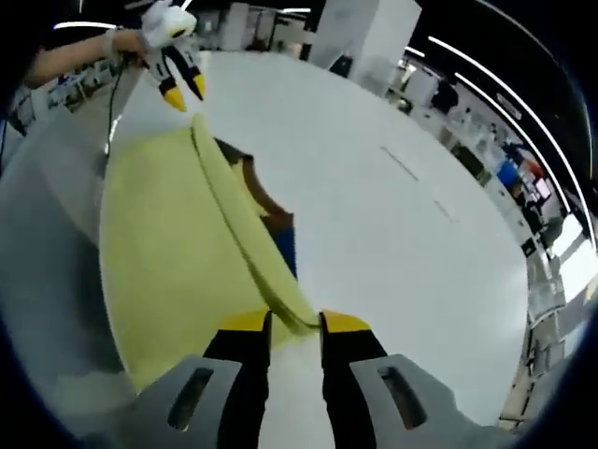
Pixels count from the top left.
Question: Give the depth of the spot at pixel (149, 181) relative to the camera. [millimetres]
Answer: Approx. 214 millimetres

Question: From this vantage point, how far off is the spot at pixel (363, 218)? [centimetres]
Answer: Approx. 26.4 centimetres

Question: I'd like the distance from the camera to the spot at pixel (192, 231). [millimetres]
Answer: Approx. 192 millimetres

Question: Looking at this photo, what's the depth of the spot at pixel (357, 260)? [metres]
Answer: Approx. 0.220 metres

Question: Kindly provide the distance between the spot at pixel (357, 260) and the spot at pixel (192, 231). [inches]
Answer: Approx. 7.4 inches

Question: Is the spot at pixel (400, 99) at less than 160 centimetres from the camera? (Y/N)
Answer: N

